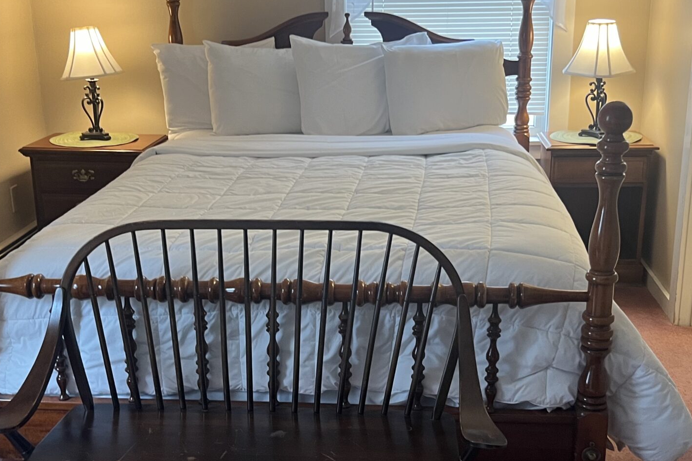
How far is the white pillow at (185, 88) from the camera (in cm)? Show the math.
Opposite edges: (177, 44), (184, 131)
True size ≈ 38.0 cm
Size in pixels = sqrt((184 - 177)^2 + (131 - 44)^2) = 87 px
Focal length ≈ 880 px
Depth = focal length * true size / size in pixels = 880 * 38.0 / 87 = 384.4 cm
